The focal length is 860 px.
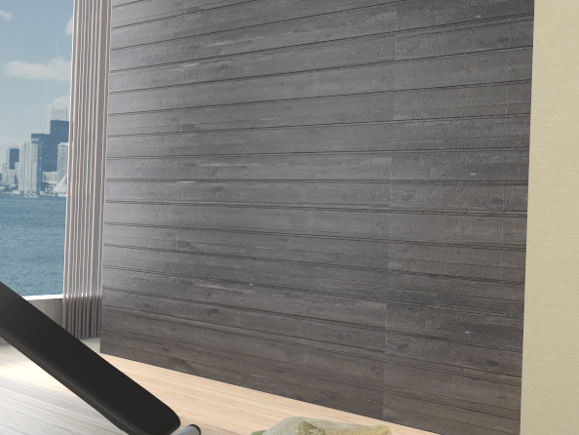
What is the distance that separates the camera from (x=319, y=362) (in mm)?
3926

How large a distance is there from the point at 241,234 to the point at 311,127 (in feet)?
2.18

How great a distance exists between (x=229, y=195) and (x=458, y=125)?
1.31m

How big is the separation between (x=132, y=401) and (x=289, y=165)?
150 centimetres

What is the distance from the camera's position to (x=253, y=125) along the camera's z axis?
421 cm

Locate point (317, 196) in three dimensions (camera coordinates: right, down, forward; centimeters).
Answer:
(12, -10, 395)

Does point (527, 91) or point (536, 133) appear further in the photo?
point (527, 91)

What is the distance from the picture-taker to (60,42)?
33027mm

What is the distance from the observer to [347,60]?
3.85m

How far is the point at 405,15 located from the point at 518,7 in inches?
19.7

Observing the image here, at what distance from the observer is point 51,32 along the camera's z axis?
32918 millimetres

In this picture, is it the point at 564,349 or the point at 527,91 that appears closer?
the point at 564,349

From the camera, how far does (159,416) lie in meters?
3.00

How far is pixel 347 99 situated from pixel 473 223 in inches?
32.3

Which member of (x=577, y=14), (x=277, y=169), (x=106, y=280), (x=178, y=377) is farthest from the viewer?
(x=106, y=280)

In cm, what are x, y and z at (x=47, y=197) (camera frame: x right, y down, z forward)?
(-940, -77, 3299)

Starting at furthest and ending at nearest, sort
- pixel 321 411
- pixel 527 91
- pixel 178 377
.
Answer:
pixel 178 377, pixel 321 411, pixel 527 91

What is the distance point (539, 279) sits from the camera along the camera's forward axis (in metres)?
2.32

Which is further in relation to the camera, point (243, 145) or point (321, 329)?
point (243, 145)

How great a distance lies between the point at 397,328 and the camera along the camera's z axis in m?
3.66

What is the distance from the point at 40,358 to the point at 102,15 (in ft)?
10.4

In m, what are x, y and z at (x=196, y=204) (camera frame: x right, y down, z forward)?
(-0.49, -0.07, 4.49)

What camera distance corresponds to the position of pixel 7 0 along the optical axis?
3234cm
